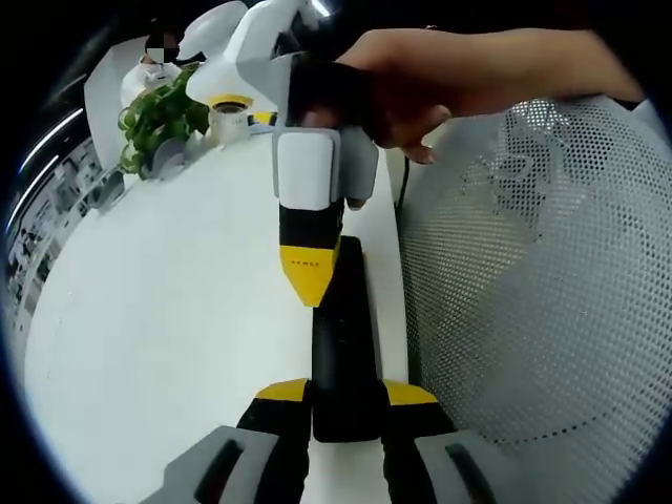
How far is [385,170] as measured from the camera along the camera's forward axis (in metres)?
0.291

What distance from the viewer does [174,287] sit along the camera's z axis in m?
0.165

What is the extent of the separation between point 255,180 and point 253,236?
0.434 ft

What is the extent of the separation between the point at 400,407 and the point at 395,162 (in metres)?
0.317

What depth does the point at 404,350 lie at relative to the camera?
0.135 m

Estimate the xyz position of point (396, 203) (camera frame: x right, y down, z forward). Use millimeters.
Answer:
(56, -79, 248)

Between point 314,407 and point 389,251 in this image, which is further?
point 389,251

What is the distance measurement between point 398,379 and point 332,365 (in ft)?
0.144

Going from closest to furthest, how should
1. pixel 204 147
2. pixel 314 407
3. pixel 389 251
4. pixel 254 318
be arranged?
pixel 314 407, pixel 254 318, pixel 389 251, pixel 204 147

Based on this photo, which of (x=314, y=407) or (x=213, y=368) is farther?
(x=213, y=368)

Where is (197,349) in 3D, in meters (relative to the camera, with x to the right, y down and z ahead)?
(-0.112, 0.059, 0.130)

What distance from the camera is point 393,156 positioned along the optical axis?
313 millimetres

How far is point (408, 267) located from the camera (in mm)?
194

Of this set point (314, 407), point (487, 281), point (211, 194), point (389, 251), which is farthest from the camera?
point (211, 194)

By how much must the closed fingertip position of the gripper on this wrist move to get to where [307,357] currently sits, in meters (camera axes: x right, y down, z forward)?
(-0.024, 0.005, 0.008)

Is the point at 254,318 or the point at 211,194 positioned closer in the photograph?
the point at 254,318

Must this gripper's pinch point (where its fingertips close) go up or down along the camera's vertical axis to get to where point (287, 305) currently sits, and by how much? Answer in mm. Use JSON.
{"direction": "up", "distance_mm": 25}

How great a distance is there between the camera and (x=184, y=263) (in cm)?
18.4

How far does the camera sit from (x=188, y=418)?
0.313 ft

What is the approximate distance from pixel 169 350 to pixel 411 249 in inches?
8.95

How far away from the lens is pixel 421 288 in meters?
0.171

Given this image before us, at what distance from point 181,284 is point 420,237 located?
228 mm

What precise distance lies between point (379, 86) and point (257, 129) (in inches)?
20.98

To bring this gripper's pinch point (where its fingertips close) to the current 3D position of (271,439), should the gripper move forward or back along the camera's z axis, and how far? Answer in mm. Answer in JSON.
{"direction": "back", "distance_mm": 70}

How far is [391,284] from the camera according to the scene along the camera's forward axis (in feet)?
0.553

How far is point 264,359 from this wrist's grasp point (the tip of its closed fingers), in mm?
54

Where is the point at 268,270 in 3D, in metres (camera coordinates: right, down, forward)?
(-0.067, 0.000, 0.177)
